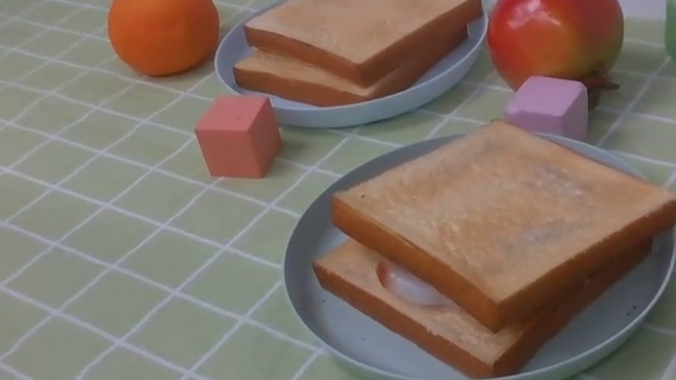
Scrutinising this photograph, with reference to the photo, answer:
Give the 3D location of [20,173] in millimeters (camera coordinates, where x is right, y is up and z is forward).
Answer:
(-207, 10, 630)

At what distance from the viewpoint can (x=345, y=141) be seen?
589 mm

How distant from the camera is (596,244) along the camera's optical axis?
0.40m

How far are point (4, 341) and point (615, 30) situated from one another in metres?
0.37

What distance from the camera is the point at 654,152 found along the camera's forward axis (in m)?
0.52

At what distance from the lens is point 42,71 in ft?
2.48

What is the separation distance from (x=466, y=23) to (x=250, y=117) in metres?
0.17

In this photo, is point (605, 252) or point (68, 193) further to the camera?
point (68, 193)

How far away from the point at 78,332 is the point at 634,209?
28.1cm

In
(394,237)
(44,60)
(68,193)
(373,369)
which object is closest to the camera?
(373,369)

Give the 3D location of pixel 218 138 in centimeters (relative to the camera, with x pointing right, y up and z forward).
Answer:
(-7.0, 3.0, 56.0)

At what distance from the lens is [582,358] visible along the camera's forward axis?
0.38 meters

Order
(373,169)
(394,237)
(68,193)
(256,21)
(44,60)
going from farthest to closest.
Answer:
(44,60), (256,21), (68,193), (373,169), (394,237)

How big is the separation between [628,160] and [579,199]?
103 millimetres

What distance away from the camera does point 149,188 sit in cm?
58.5

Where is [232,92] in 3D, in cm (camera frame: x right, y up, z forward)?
(-6.9, 6.4, 62.6)

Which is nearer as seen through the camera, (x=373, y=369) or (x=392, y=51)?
(x=373, y=369)

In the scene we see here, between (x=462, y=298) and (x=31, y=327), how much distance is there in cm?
23.8

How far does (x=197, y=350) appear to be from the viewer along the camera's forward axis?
0.46 metres

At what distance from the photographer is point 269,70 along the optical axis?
638mm

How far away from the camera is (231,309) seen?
1.569 feet

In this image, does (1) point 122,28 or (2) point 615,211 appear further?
(1) point 122,28

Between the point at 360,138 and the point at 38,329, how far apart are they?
22.0 cm
